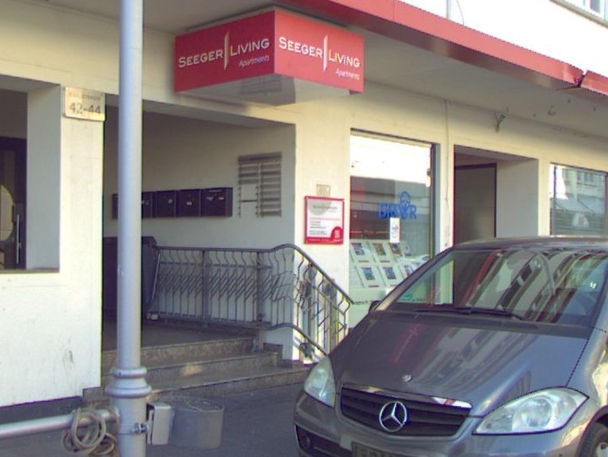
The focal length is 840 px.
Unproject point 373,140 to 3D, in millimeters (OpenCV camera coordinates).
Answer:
(935, -1185, 12218)

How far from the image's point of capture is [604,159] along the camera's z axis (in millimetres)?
15633

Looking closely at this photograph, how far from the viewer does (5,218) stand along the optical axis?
8618mm

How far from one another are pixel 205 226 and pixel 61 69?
358cm

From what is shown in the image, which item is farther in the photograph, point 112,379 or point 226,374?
point 226,374

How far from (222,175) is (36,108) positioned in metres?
3.20

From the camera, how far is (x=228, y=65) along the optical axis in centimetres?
716

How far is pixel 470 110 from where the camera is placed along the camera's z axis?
12100mm

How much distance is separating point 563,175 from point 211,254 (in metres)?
9.15

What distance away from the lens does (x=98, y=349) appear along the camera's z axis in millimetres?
7594

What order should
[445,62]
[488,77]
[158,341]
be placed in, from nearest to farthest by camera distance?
[158,341] → [445,62] → [488,77]

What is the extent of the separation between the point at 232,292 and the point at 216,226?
80 cm

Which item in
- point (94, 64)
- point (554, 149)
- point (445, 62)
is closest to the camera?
point (94, 64)

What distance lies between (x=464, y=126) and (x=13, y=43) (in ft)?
23.2

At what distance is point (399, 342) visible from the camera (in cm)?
509

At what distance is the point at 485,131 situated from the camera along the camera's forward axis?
12.4 metres

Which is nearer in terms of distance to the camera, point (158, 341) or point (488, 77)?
point (158, 341)

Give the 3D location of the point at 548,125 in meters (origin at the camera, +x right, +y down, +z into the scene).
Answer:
(3.73, -1.53, 13.96)

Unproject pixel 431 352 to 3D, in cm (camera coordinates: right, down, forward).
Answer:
(69, 67, 485)

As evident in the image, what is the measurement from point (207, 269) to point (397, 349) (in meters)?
5.00

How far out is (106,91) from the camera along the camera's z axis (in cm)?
731

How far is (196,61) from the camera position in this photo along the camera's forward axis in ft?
24.4

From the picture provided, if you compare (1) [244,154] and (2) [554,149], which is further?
(2) [554,149]
